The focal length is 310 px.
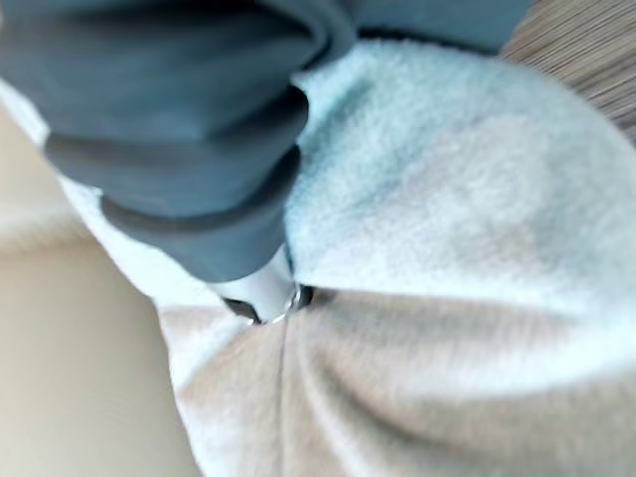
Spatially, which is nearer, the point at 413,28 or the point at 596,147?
the point at 413,28

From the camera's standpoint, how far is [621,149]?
3.31 inches

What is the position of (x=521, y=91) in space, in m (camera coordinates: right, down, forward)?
(0.054, -0.041, 0.078)

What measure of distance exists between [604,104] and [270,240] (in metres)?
0.374

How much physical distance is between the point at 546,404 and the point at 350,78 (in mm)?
102

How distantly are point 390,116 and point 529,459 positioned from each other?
0.319 feet

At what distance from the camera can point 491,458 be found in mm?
82

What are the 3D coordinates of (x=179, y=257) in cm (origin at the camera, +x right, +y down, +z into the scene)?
(-2.9, 0.1, 7.2)

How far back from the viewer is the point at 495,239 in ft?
0.284

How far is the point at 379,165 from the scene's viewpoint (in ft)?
0.269

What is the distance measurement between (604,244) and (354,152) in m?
0.072

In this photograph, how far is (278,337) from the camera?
108 mm

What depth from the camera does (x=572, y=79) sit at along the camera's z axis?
29.3 centimetres

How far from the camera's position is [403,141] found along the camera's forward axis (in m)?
0.081

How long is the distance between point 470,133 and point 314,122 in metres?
0.040

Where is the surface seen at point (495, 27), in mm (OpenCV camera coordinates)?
(37, -44, 61)

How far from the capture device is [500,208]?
86 millimetres

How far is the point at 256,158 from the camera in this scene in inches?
2.27

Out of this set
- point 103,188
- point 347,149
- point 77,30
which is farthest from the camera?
point 347,149

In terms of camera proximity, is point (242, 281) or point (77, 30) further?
point (242, 281)

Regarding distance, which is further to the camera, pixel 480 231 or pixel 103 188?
pixel 480 231

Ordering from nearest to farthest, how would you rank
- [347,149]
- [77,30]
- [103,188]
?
[77,30] < [103,188] < [347,149]

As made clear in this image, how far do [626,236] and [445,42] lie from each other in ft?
0.236
